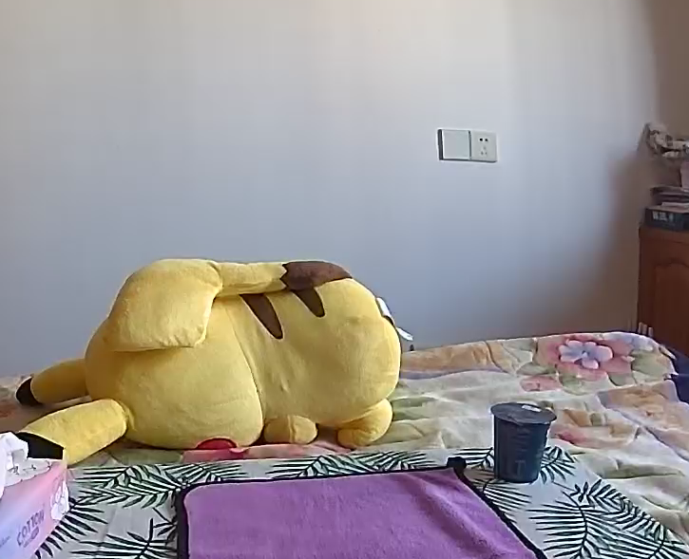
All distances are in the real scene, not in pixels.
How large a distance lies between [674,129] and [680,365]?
112.5cm

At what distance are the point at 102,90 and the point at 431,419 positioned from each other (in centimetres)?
121.1

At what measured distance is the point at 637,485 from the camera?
701mm

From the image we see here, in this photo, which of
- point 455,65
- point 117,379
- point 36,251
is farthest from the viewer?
point 455,65

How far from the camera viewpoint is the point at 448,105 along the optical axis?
5.988 ft

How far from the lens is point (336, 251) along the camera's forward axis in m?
1.804

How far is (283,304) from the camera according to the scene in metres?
0.821

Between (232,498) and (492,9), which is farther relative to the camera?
(492,9)

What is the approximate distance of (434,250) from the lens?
1857 millimetres

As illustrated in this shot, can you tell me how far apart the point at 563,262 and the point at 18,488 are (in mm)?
1713

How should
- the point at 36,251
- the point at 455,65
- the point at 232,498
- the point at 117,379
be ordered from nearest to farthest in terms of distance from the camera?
the point at 232,498 < the point at 117,379 < the point at 36,251 < the point at 455,65

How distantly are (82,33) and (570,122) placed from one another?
130.4 centimetres

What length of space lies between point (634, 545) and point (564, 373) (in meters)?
0.575

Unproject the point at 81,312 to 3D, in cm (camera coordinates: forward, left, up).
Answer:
(168.8, 65.5, -7.3)

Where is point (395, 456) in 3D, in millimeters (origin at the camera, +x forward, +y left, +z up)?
(707, -55, -177)

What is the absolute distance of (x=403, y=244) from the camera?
1839 mm

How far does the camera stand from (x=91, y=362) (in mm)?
757

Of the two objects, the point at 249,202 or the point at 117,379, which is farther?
the point at 249,202

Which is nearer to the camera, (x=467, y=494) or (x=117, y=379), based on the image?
(x=467, y=494)

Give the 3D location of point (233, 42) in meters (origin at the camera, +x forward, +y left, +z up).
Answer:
(1.694, 0.250, 0.602)

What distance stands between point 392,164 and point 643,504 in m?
1.271

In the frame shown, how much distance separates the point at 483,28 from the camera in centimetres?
182.3

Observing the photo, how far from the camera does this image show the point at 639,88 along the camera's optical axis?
1932 mm
